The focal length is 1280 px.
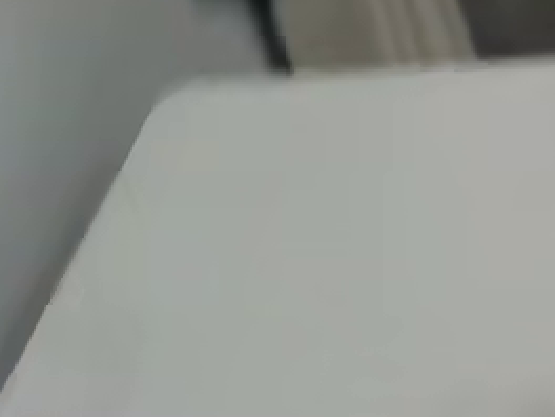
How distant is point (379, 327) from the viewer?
79.3cm

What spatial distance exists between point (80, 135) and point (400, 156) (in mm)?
289

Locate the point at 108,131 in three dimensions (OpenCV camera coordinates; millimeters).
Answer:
(-142, -65, 1078)

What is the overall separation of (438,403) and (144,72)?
49.9 centimetres

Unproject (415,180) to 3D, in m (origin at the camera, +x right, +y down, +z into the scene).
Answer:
(0.091, -0.019, 0.872)

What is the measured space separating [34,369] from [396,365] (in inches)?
9.70

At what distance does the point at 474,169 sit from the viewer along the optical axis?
2.853 feet

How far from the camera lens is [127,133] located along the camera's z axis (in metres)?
1.091

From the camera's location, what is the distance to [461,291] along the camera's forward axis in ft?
2.616

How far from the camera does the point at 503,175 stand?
2.823ft

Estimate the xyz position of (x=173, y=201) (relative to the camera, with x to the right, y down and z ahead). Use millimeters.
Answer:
(-75, -6, 925)

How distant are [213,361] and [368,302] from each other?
10.4cm

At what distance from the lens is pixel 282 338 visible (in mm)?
804

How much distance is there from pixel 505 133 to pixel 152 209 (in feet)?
0.820

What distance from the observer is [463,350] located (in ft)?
2.514

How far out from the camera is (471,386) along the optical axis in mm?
748

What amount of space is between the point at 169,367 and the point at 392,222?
17.4cm

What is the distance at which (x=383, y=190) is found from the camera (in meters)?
0.874
